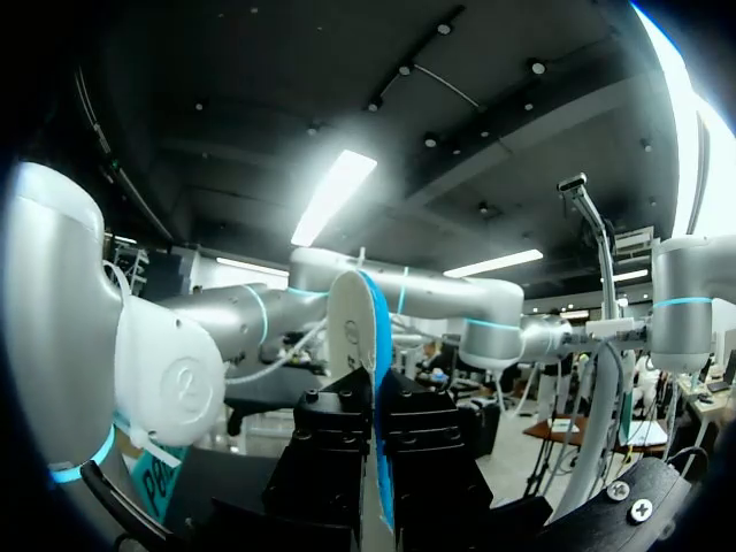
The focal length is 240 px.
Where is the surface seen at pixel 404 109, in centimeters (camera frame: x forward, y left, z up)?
(190.1, -28.3, 167.8)

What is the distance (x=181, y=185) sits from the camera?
3.172 m

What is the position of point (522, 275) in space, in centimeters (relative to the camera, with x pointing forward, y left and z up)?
(508.2, -355.1, 19.6)

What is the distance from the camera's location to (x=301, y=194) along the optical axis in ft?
11.612

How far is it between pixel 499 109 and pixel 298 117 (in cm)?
202.2

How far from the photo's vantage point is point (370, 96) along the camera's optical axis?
5.843 ft

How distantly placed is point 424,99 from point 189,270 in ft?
8.171

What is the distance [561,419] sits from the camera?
0.897 m

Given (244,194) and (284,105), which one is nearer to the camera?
(284,105)

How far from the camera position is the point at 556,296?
538.3 centimetres

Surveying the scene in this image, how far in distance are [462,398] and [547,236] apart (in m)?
3.506

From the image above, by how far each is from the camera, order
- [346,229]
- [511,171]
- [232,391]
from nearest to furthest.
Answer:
[232,391] < [511,171] < [346,229]

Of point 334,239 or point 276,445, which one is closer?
point 276,445

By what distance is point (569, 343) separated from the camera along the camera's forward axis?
0.532m

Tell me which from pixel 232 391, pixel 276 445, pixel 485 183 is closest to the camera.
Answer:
pixel 232 391

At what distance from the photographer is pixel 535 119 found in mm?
1256

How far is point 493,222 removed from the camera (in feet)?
12.096

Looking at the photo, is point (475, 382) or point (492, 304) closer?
point (492, 304)

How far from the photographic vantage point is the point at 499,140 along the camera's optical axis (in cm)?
162.7

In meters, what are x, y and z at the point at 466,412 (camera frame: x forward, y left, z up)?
(1.840, -0.813, -1.145)

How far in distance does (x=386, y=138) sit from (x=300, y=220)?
135.0 cm

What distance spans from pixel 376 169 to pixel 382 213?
0.986 meters

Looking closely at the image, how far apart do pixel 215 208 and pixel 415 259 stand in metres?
4.507
